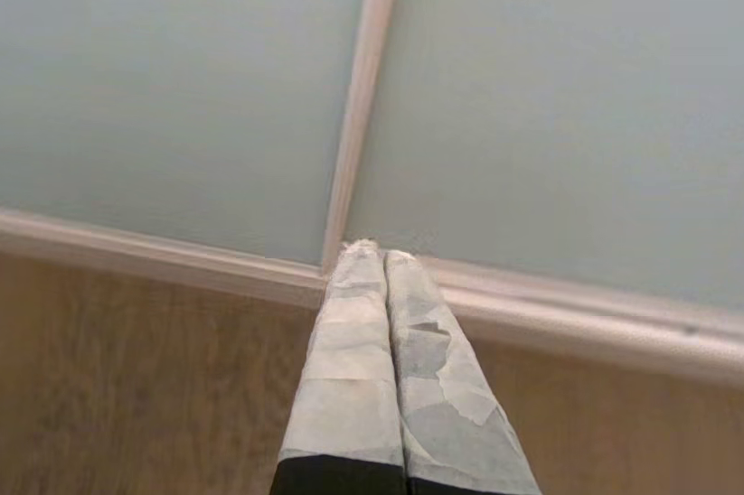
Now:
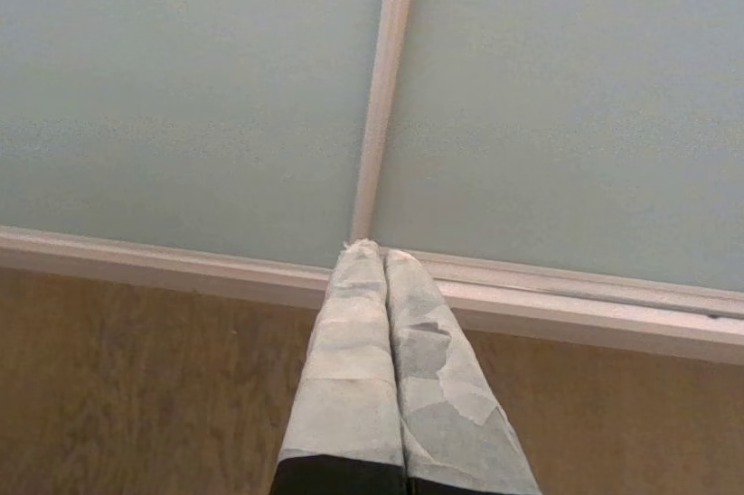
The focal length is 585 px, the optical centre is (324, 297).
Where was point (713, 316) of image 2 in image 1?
[691, 330]
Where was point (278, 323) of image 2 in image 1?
[260, 318]
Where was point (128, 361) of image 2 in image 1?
[105, 350]
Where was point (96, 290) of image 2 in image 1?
[75, 276]
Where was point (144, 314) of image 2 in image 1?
[123, 303]
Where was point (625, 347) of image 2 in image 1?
[602, 356]
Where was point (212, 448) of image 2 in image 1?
[187, 441]
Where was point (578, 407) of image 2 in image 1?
[553, 414]
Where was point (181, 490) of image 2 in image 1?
[153, 482]
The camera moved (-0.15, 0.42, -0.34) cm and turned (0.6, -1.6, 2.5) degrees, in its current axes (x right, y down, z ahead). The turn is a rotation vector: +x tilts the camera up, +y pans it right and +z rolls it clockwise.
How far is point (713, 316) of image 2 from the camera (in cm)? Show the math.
Same point in image 1: (691, 330)
Lens distortion: small
Without the rotation = (691, 330) rotated by (-0.6, 1.6, -2.5) degrees = (716, 320)
Disparity in y = 320 − 316 = 4 px, too small to triangulate
Depth by eye ≈ 72.7 cm
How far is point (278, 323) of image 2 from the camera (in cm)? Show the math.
Same point in image 1: (260, 318)
Lens distortion: small
Without the rotation = (260, 318) rotated by (-0.6, 1.6, -2.5) degrees = (278, 326)
Disparity in y = 326 − 323 = 3 px, too small to triangulate
Depth by eye ≈ 73.5 cm
